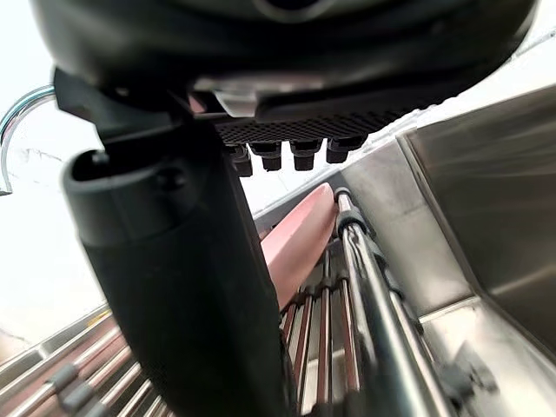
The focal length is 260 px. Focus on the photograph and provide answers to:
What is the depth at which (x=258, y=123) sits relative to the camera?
74 millimetres

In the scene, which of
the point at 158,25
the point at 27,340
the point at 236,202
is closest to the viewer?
the point at 158,25

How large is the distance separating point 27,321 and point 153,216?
82.5 cm

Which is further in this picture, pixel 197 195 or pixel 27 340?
pixel 27 340

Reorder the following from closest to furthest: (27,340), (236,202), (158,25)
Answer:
(158,25), (236,202), (27,340)

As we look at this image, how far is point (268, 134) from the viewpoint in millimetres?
83

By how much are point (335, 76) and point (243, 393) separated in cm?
7.5

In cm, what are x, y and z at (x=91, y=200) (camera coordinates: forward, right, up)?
(4.6, -3.3, 0.2)

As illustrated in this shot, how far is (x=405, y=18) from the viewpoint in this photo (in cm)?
4.3

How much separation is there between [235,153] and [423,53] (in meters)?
0.081

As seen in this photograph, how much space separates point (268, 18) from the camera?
0.043m

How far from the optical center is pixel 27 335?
24.03 inches

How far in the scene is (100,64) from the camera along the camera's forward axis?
0.047 meters

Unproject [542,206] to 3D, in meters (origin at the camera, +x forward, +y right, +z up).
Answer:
(0.188, 0.188, 0.005)

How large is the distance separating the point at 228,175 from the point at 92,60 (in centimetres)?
3.2

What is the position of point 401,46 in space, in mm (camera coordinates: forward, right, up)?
(48, 22, 30)

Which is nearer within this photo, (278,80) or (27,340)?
(278,80)

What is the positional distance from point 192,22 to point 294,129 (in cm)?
4.2

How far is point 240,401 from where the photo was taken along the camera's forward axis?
0.210 feet

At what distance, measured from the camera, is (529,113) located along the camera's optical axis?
0.162 meters

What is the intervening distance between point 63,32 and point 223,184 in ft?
0.121

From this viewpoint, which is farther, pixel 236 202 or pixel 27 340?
pixel 27 340

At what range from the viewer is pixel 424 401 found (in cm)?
6.3
